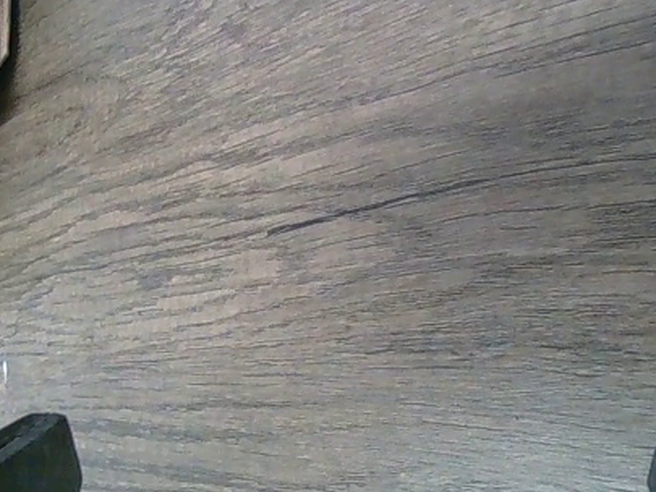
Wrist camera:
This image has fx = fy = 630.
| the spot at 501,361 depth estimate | 14.7 centimetres |
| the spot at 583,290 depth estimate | 13.5 centimetres |
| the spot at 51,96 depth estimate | 31.4 centimetres |
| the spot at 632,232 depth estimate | 13.0 centimetres |
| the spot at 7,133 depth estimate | 34.4 centimetres |
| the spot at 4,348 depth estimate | 31.8 centimetres |
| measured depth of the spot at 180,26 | 24.7 centimetres |
